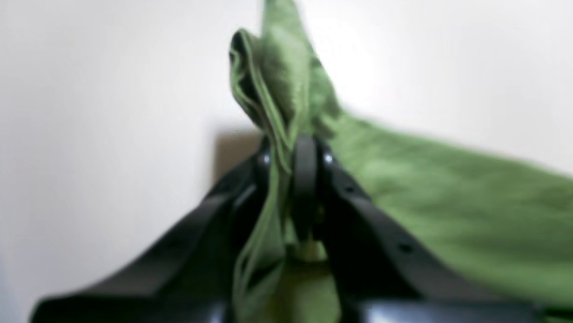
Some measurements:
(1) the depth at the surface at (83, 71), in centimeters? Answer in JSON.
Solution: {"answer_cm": 17.2}
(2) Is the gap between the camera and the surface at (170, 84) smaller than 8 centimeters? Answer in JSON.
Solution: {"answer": false}
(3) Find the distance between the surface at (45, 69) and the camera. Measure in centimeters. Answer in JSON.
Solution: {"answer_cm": 17.1}
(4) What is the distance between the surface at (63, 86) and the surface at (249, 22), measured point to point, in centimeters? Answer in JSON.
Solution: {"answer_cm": 13.6}
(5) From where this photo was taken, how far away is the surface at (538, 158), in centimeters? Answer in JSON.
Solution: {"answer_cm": 18.5}
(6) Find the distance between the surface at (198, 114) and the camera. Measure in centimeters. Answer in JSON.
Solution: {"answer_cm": 17.0}
